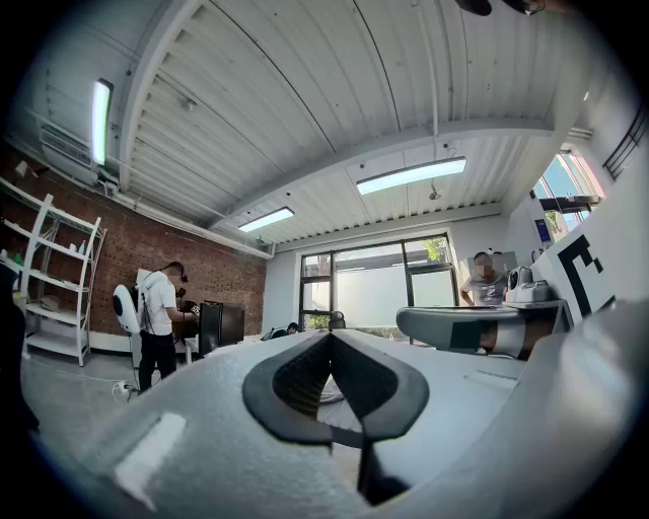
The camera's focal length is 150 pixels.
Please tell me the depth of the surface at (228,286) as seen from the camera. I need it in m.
3.162 meters
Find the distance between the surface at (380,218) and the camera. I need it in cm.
279.0 centimeters
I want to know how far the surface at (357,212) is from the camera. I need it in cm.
263.8 centimeters
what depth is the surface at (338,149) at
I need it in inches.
56.2 inches
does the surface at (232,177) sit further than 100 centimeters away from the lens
yes
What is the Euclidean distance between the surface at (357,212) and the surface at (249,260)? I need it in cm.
295.7 centimeters
